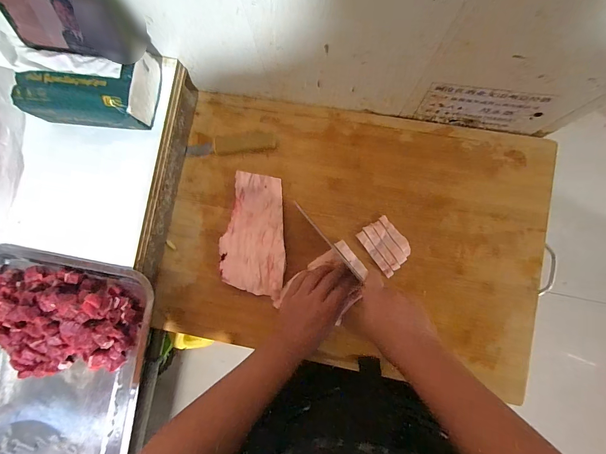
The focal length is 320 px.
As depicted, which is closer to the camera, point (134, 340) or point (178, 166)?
point (134, 340)

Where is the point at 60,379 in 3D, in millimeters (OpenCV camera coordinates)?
(-349, 220, 458)

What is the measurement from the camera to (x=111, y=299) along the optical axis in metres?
0.415

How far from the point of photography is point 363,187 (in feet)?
1.624

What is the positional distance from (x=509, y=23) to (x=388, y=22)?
0.105m

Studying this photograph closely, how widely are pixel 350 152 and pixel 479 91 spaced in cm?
18.7

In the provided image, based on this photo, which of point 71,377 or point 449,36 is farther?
point 71,377

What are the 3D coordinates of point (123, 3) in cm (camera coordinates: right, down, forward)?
(-19.3, -24.0, 34.2)

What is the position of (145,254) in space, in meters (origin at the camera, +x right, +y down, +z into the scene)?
(-0.218, 0.038, 0.440)

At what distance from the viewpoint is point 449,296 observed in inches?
18.43

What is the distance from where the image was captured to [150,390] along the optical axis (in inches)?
26.29

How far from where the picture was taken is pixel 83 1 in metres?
0.336

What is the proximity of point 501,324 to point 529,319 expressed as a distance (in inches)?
1.52

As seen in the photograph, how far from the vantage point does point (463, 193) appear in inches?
18.60

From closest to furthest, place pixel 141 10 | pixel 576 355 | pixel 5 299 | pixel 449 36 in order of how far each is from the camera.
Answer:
pixel 449 36 < pixel 141 10 < pixel 5 299 < pixel 576 355

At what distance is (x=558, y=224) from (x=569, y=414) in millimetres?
666

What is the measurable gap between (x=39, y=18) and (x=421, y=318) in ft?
1.775

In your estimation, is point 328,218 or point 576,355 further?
point 576,355

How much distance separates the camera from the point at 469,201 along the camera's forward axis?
1.551 ft

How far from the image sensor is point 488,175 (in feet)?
1.550

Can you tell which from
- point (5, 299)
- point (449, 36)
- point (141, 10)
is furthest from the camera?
point (5, 299)

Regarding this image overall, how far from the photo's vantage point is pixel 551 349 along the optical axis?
1158 mm

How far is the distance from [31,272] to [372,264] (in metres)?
0.477
